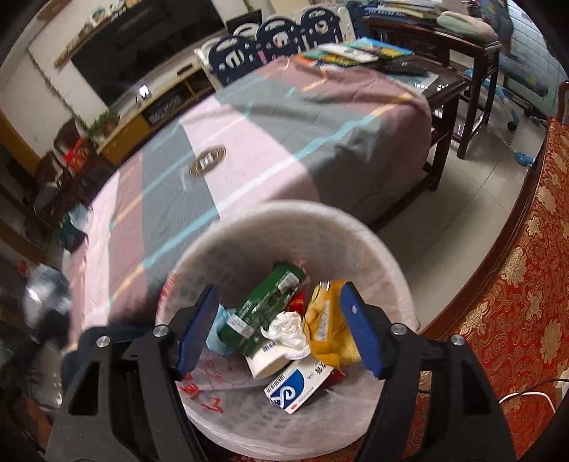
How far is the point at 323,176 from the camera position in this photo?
0.941 ft

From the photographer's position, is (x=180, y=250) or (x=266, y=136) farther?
(x=266, y=136)

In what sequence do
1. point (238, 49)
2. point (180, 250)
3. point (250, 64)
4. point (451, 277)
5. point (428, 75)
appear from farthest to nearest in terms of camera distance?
point (250, 64), point (238, 49), point (451, 277), point (428, 75), point (180, 250)

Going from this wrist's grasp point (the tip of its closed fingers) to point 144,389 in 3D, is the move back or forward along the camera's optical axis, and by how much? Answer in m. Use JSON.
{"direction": "back", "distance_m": 0.084}

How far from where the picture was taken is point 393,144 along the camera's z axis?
0.299 metres

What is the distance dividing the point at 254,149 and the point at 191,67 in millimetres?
2395

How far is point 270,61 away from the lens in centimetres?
127.9

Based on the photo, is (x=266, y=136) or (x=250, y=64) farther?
(x=250, y=64)

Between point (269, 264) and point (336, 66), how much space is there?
446 mm

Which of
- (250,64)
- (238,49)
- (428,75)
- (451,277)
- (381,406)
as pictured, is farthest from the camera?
(250,64)

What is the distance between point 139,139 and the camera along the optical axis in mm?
1872

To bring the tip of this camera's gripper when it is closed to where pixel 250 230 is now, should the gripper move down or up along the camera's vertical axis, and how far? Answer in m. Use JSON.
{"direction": "up", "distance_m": 0.037}

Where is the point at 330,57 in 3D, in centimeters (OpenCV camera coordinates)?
(12.1, -43.8, 41.3)

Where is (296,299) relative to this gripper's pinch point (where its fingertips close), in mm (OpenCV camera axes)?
(19, 56, 157)

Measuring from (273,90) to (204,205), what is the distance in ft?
1.096

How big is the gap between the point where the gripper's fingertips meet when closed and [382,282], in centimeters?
10.7

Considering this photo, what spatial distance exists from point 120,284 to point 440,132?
83.1 cm

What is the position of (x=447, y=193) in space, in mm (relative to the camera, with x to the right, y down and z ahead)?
(626, -139, 644)

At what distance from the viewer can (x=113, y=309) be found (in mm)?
279

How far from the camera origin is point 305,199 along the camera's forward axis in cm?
29.6

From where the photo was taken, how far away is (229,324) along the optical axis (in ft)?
0.780

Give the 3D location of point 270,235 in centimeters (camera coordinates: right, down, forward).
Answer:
(-1.5, 0.6, 27.9)

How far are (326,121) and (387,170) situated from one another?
129 millimetres

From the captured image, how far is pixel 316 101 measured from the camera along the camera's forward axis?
345 mm

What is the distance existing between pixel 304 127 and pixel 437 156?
1.728 ft

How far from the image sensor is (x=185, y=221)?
0.314 meters

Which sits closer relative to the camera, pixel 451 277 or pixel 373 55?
pixel 373 55
